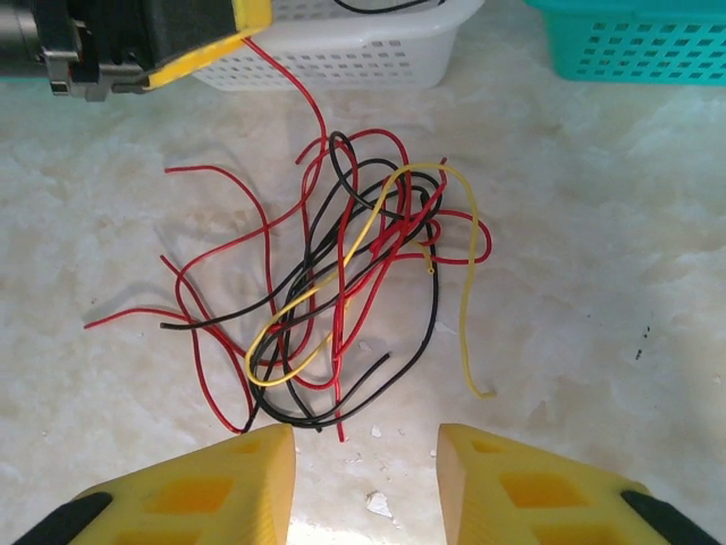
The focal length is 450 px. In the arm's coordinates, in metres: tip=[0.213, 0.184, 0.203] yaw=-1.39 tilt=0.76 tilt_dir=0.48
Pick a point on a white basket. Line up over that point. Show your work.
White basket: pixel (336, 48)
Where the gripper would land: (449, 415)
Offset right in the image ≈ -0.040 m
Offset up in the image ≈ 0.191 m
Image right, in the arm's axes = (cos(yaw), sin(yaw)) = (cos(-1.39), sin(-1.39)) = (0.180, -0.984)
Image up, in the arm's axes = (-sin(yaw), cos(yaw)) = (0.984, 0.180)
Move = offset right × image right + offset up × image up = -0.040 × (0.180, -0.984) + 0.191 × (0.984, 0.180) = (0.181, 0.074) m
New position = tip + move = (0.213, 0.184) + (0.181, 0.074) = (0.394, 0.258) m
Distance to move = √(0.181² + 0.074²) = 0.196 m
Already lined up (within 0.02 m)? 0.196 ≥ 0.02, so no
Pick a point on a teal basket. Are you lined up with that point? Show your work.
Teal basket: pixel (604, 40)
Where the gripper would land: (449, 415)
Offset right in the image ≈ 0.100 m
Offset up in the image ≈ 0.198 m
Image right, in the arm's axes = (cos(yaw), sin(yaw)) = (cos(-1.39), sin(-1.39)) = (0.180, -0.984)
Image up, in the arm's axes = (-sin(yaw), cos(yaw)) = (0.984, 0.180)
Move = offset right × image right + offset up × image up = 0.100 × (0.180, -0.984) + 0.198 × (0.984, 0.180) = (0.213, -0.063) m
New position = tip + move = (0.213, 0.184) + (0.213, -0.063) = (0.426, 0.121) m
Distance to move = √(0.213² + (-0.063)²) = 0.222 m
Lined up (within 0.02 m)? 0.222 ≥ 0.02, so no
